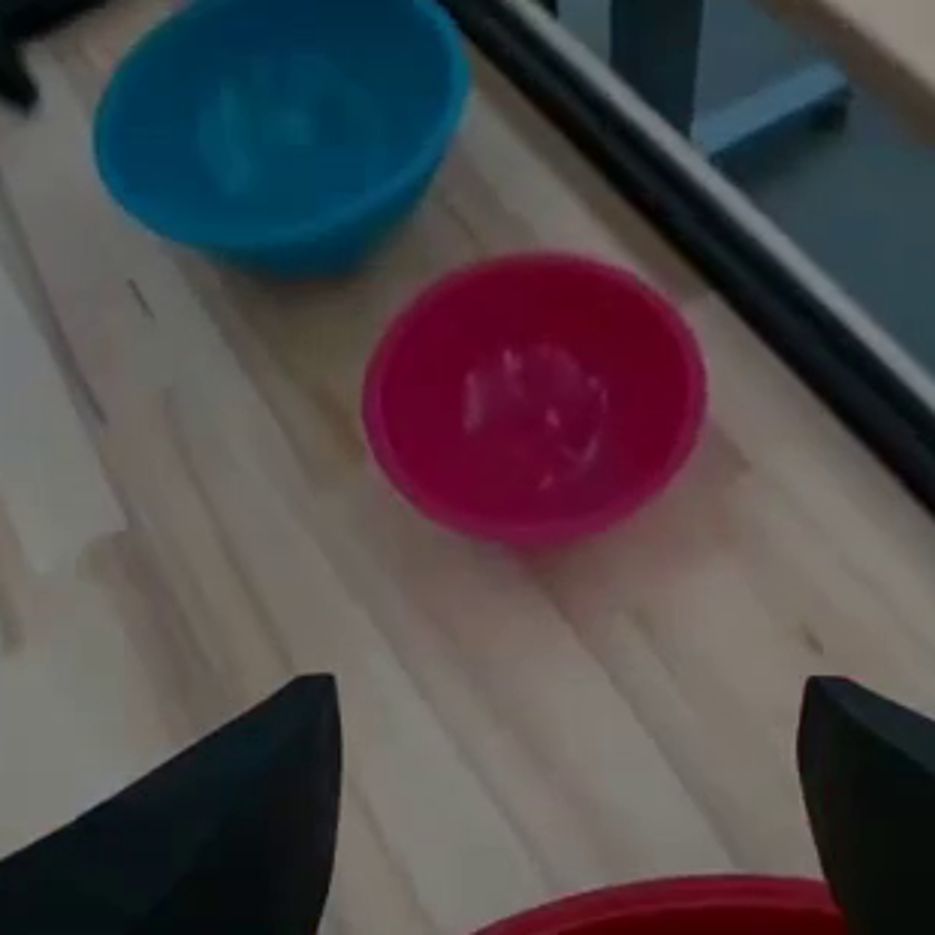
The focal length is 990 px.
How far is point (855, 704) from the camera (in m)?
0.097
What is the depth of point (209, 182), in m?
0.425
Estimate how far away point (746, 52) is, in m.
1.653
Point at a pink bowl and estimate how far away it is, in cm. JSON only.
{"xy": [535, 393], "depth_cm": 37.7}
